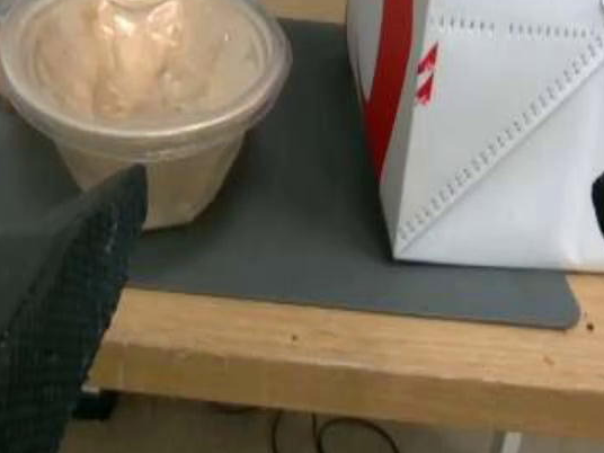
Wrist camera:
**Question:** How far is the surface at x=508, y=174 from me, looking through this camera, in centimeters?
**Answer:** ~27.2cm

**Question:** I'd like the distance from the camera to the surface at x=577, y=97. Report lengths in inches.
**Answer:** ~10.1in

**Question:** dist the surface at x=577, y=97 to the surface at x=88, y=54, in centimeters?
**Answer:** ~28.9cm

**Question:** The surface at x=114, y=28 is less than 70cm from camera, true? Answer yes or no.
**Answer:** Yes

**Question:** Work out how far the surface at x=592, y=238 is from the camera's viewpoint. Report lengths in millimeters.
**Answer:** ~293mm

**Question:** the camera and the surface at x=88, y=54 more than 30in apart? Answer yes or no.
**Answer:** No

